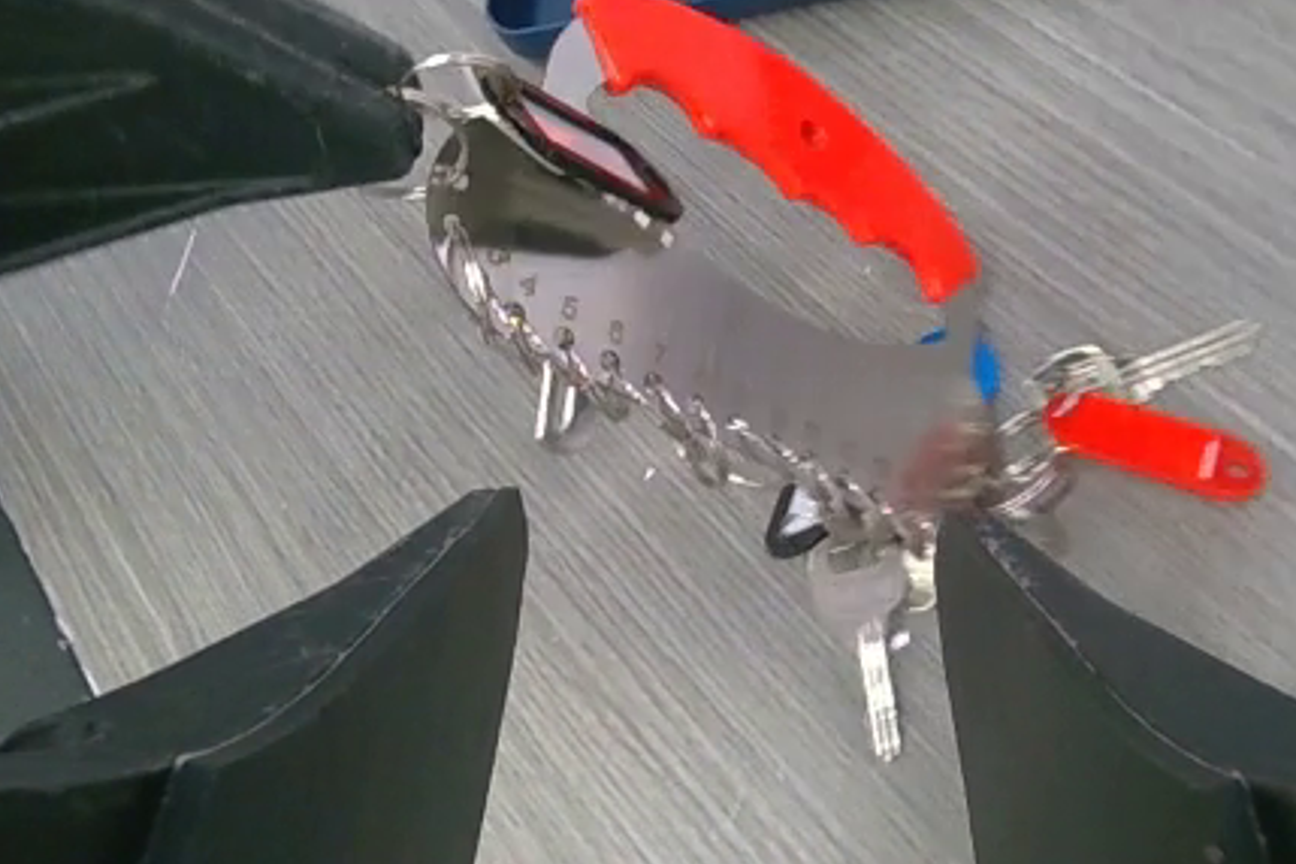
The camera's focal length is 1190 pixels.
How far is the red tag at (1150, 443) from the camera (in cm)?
25.4
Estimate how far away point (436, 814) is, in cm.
11.2
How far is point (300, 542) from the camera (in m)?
0.35
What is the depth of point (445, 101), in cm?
18.0
